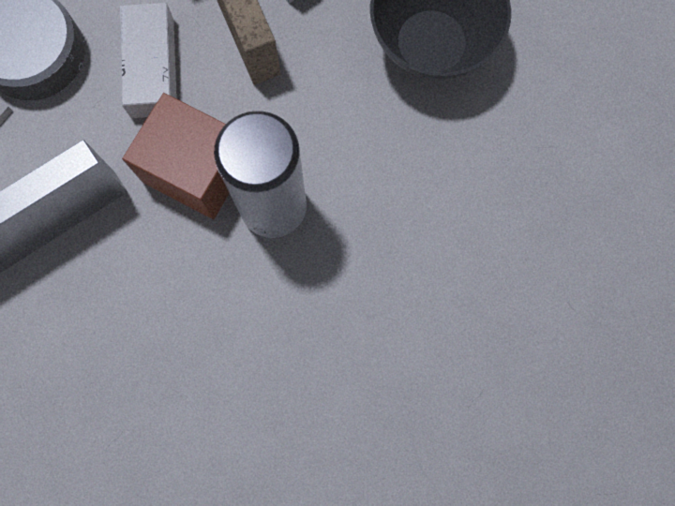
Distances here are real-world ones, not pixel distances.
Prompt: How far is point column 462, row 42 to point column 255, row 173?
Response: 10.0 inches

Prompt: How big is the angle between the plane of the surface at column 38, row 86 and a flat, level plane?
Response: 89 degrees

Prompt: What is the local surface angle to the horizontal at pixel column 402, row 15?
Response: 55 degrees

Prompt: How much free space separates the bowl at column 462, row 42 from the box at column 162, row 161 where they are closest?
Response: 5.0 inches

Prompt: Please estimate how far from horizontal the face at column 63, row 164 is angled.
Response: 0 degrees

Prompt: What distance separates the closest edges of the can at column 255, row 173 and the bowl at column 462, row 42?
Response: 4.4 inches

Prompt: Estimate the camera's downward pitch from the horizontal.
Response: 78 degrees

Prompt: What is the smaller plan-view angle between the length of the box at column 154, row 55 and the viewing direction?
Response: 7 degrees

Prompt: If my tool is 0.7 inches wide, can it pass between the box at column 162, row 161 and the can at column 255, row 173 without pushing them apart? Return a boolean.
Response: false

